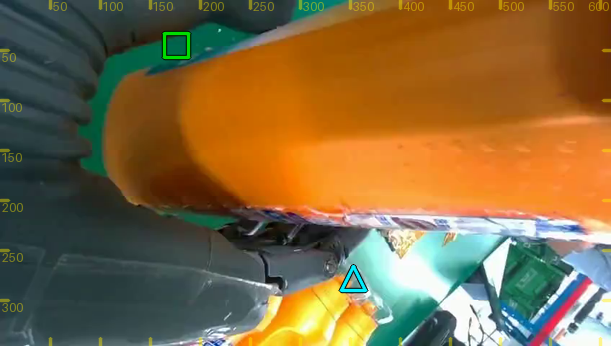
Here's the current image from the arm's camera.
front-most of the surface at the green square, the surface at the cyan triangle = the surface at the green square
